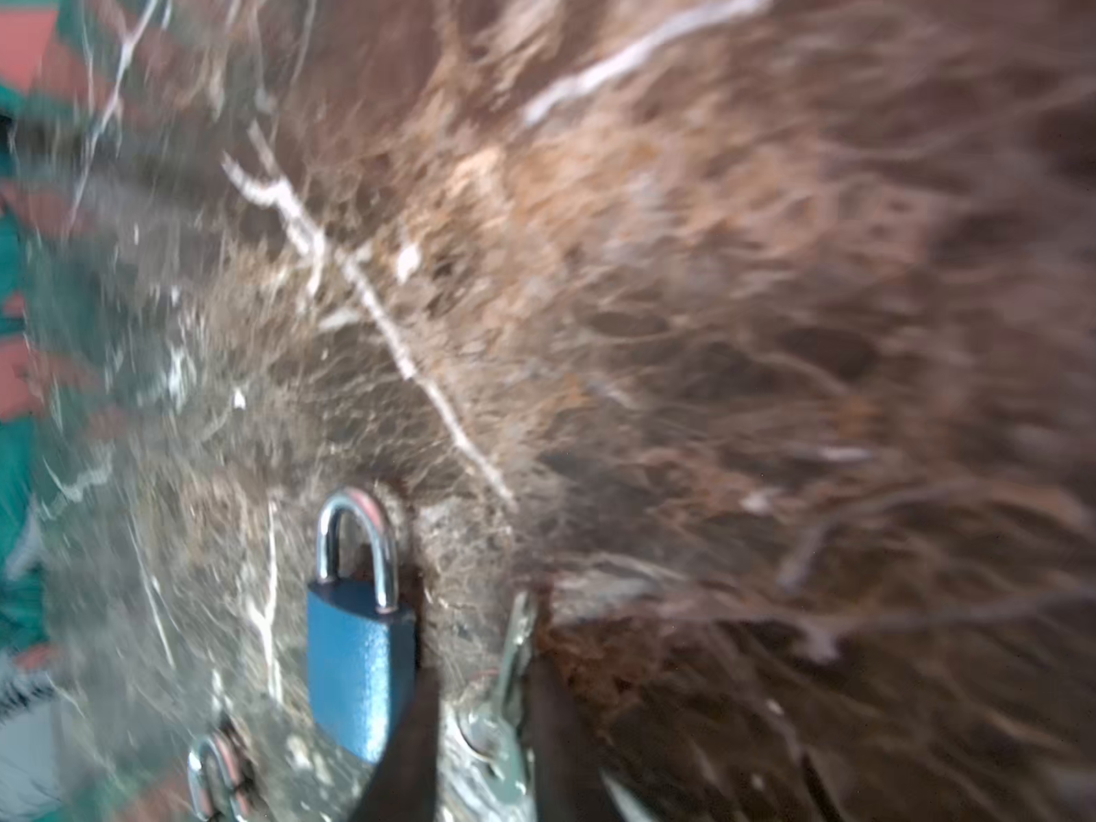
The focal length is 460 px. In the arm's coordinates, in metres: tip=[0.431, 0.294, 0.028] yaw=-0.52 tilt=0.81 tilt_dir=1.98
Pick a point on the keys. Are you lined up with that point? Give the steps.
Keys: pixel (493, 727)
Where the gripper would land if it went straight down: (505, 671)
Error right in the image ≈ -0.005 m
Error up in the image ≈ -0.014 m
Image right, in the arm's axes = (cos(yaw), sin(yaw)) = (cos(-0.52), sin(-0.52)) = (0.868, -0.497)
Image up, in the arm's axes = (-sin(yaw), cos(yaw)) = (0.497, 0.868)
Move = error right · image right + error up · image up = -0.005 · (0.868, -0.497) + (-0.014) · (0.497, 0.868) = (-0.011, -0.010) m
Goal = tip + move = (0.431, 0.294) + (-0.011, -0.010) = (0.420, 0.284) m
Length of the move = √((-0.011)² + (-0.010)²) = 0.015 m
Lined up (within 0.02 m)? 0.015 < 0.02, so yes
